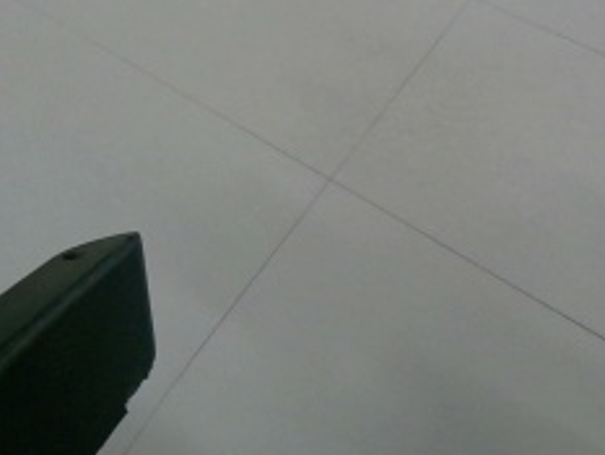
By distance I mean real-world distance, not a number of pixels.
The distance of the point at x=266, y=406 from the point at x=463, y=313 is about six centimetres.
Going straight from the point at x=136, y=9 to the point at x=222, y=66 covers five centimetres.
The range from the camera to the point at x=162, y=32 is twenty-three centimetres.
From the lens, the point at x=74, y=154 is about twenty-one centimetres away.
